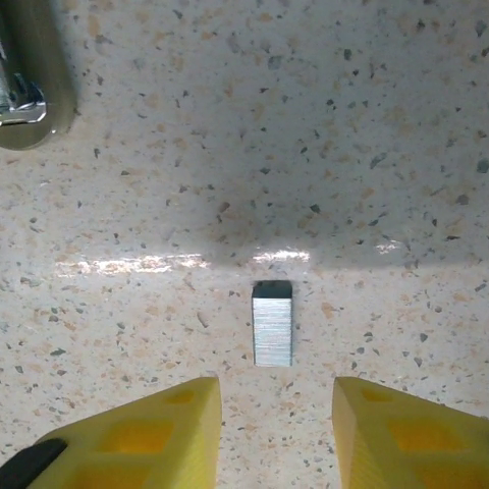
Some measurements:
How wide is the silvery staple strip at (x=272, y=295), for grasping purposes? In cm, please.
Answer: 1.2 cm
Estimate how far from the lens the silvery staple strip at (x=272, y=295) is.
[a] 7.3 cm [b] 4.4 cm [c] 12.1 cm
Answer: [c]
